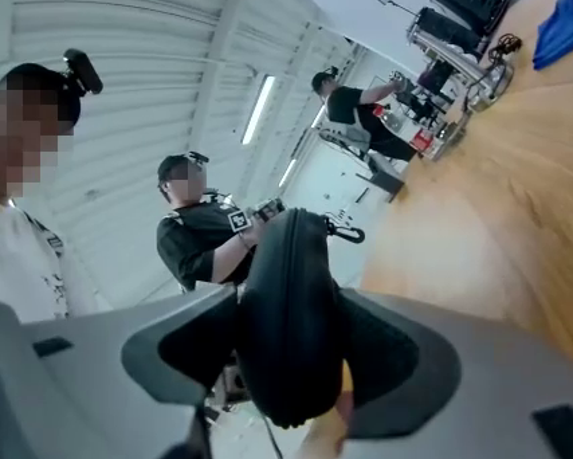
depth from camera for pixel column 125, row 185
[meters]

2.03 m.

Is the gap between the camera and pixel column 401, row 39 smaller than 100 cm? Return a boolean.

False

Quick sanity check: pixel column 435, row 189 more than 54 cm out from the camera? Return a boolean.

False

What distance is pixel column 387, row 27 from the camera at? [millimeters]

1797 mm.

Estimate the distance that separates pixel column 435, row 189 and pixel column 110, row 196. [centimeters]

286 cm.

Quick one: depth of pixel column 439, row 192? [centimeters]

37 cm.

